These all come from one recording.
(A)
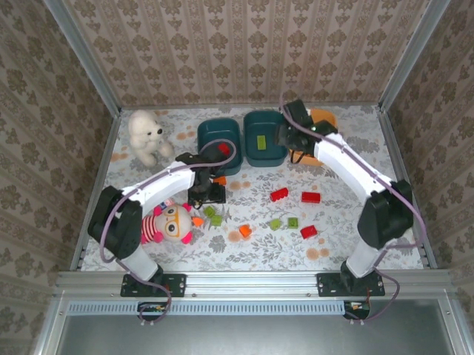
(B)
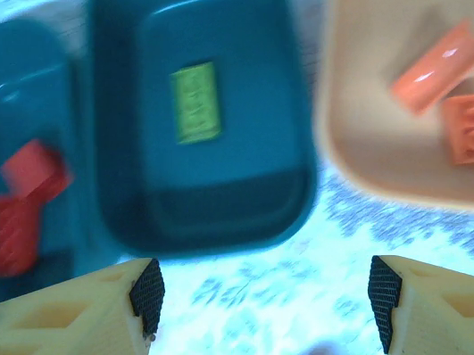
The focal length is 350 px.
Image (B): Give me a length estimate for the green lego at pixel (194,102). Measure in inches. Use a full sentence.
The true length of the green lego at pixel (194,102), not its pixel size, is 2.6 inches.
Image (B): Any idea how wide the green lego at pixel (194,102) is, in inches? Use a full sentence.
The physical width of the green lego at pixel (194,102) comes out to 1.5 inches.
